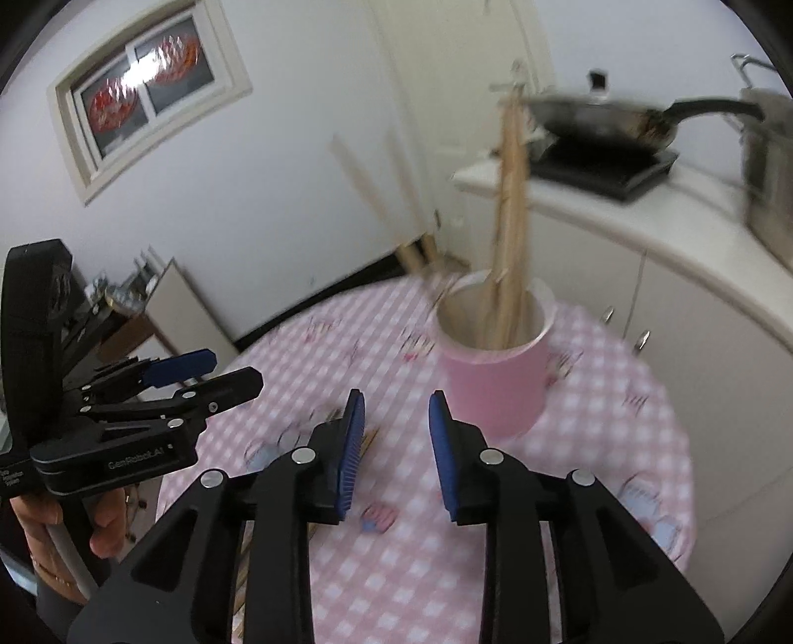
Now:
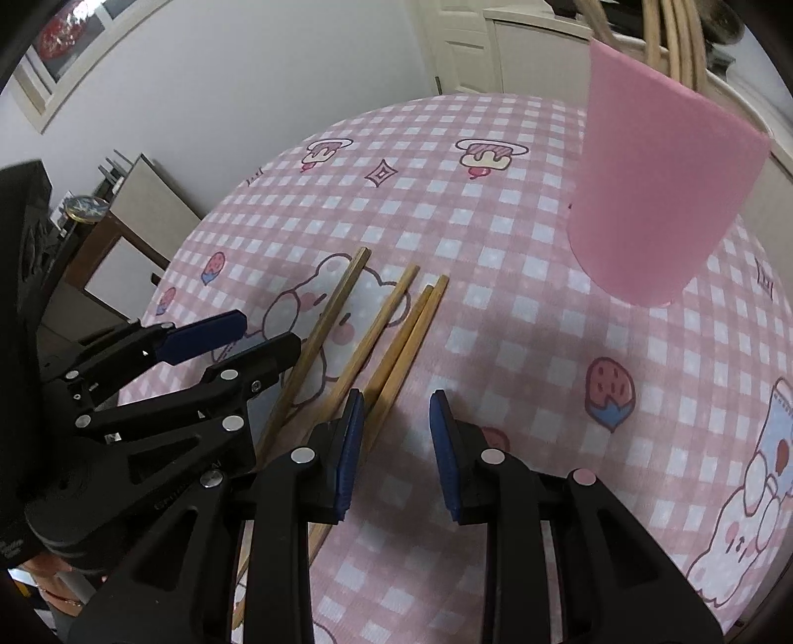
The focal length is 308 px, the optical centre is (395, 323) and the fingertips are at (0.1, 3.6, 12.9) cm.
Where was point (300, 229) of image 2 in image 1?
[303, 387]
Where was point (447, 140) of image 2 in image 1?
[398, 328]
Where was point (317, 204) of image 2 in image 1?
[314, 371]
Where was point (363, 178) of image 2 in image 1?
[342, 356]
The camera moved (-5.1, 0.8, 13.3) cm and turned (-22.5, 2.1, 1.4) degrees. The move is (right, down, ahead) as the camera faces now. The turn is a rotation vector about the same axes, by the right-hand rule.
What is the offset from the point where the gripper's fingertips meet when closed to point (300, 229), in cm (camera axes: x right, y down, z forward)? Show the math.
Match in image 1: (303, 387)
Lens distortion: too large to triangulate
Estimated depth ≈ 20.0 cm
Right of the camera ≈ -6.6 cm
Down from the camera ≈ -6.5 cm
From the fingertips = (right, down, depth) − fingertips = (-6.6, -6.5, 20.0) − (0.1, 3.6, 12.9) = (-6.7, -10.1, 7.1) cm
Is that point where the fingertips would close? no
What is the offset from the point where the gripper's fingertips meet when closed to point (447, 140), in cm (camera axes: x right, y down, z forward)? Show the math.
Match in image 1: (398, 328)
Lens distortion: too large to triangulate
Estimated depth ≈ 20.4 cm
Right of the camera ≈ 4.0 cm
Down from the camera ≈ -14.0 cm
From the fingertips = (right, down, depth) − fingertips = (4.0, -14.0, 20.4) − (0.1, 3.6, 12.9) = (3.9, -17.6, 7.5) cm
Is that point where the fingertips would close? no
